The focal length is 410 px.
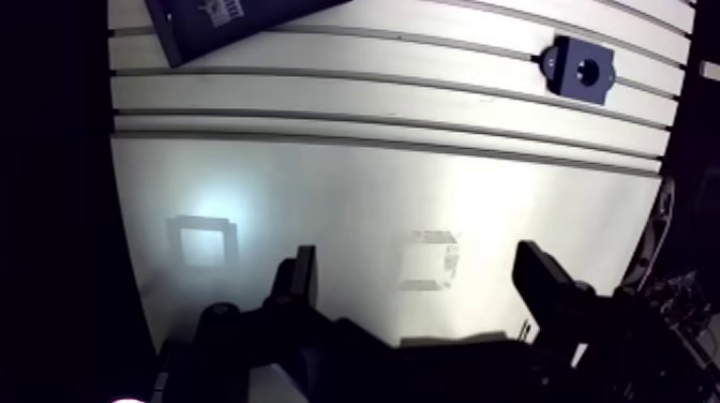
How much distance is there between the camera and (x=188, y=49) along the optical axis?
407 millimetres

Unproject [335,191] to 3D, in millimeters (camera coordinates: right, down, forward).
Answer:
(-10, -17, 496)

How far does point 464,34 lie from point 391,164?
0.578 ft

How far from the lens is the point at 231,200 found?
19.50 inches

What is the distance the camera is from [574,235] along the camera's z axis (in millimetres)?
547

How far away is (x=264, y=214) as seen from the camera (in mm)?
506

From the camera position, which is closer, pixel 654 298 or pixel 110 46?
pixel 110 46

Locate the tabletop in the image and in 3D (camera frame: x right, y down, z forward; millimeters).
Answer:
[354,204], at (12, -2, 506)

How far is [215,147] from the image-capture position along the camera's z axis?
1.517 ft

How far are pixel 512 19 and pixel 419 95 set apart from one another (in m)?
0.148

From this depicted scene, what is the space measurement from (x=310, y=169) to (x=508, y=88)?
0.259m

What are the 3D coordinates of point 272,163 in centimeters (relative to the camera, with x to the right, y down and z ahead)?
(-8.4, -4.9, 47.5)

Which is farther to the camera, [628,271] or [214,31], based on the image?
[628,271]

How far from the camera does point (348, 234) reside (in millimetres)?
525

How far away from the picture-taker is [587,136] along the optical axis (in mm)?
485

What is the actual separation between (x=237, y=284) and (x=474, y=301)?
350 mm

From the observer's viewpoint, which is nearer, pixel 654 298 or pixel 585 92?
pixel 585 92

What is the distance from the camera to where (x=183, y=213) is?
500mm
